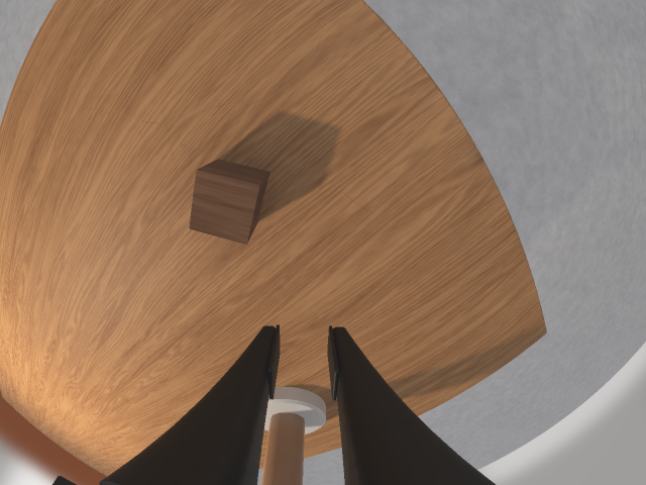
Based on this photo, what's the distance between the cube seen at (227,200) and pixel (33,384) (m)? No need to be exact. Digits only.
0.75
Can you tell how far the cube seen at (227,200) is from the camera (m)? No need to be exact. Digits only.
0.15
Please give distance of pixel (426,395) from pixel (149,325). [m] No need to be exact. Digits only.
0.33
